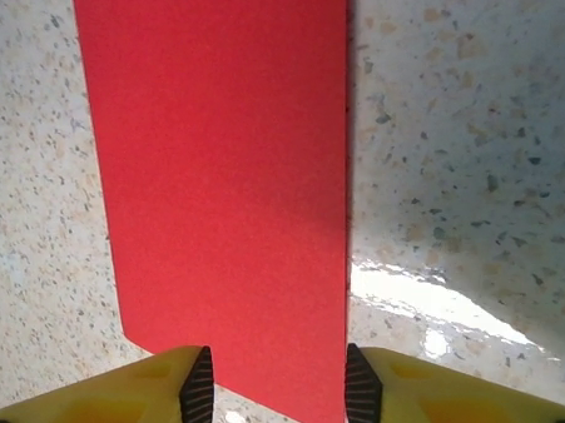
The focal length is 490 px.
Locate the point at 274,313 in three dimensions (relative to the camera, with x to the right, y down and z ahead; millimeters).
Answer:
(-2, 29, 143)

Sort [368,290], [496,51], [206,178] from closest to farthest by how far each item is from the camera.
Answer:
[496,51] → [368,290] → [206,178]

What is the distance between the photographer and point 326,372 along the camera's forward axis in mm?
137

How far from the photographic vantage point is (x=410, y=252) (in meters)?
0.113

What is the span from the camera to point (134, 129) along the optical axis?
158mm

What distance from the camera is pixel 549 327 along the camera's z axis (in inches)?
3.92

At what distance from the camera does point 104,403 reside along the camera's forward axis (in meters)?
0.070

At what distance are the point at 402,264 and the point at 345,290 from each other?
18 mm

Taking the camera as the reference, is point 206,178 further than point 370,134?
Yes

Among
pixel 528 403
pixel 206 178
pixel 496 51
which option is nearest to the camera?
pixel 528 403

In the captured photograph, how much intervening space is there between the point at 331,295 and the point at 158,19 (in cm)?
9.2

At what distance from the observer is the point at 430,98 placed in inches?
3.96

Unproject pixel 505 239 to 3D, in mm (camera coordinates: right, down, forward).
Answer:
(45, 6, 100)

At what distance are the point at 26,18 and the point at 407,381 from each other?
185 mm

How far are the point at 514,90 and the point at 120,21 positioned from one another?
116 mm

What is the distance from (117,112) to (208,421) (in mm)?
109

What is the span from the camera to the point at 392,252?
0.379 ft

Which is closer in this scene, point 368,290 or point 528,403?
point 528,403

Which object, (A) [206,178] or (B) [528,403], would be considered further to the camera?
(A) [206,178]

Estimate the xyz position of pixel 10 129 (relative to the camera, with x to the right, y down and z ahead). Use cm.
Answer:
(-11.8, -3.6, 20.9)

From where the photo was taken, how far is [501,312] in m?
0.104

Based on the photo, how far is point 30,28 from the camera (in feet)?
0.589
